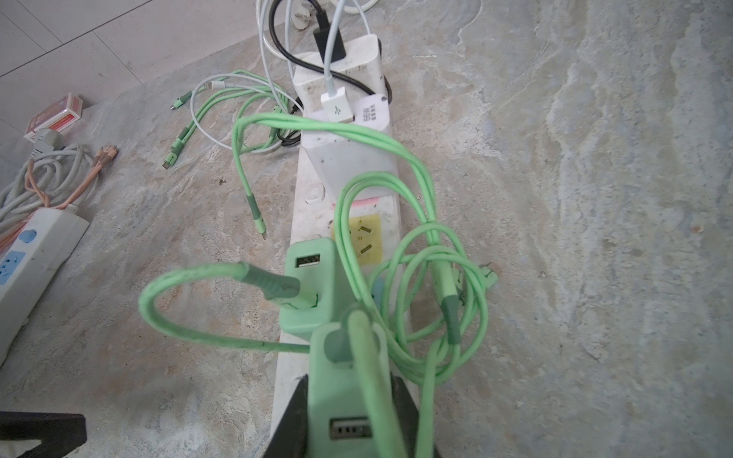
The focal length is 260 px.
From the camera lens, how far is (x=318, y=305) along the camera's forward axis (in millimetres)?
107

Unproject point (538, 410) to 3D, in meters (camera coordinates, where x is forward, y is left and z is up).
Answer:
(0.135, -0.098, -0.080)

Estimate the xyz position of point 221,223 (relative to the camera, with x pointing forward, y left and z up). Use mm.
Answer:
(254, 129, 21)

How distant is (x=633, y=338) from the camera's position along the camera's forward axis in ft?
0.447

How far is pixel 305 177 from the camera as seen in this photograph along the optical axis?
0.674 ft

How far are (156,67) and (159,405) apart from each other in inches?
20.88

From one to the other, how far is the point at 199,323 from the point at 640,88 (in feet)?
1.254

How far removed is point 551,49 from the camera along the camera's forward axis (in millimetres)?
230

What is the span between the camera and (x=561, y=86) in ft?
0.697

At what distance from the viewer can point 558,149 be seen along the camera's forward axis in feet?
0.625

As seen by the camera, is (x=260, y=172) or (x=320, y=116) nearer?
(x=320, y=116)

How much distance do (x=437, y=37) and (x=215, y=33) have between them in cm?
37.1

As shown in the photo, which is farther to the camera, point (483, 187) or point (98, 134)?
point (98, 134)

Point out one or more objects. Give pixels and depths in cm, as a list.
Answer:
- white power strip (344, 162): 15.2 cm
- white adapter (362, 67): 14.7 cm
- green plug (344, 388): 7.5 cm

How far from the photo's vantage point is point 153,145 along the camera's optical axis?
352 mm

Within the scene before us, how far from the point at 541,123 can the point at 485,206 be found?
0.275 ft

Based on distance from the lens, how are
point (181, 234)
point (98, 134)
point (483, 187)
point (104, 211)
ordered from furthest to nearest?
point (98, 134)
point (104, 211)
point (181, 234)
point (483, 187)

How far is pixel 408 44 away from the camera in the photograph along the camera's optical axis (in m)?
0.289
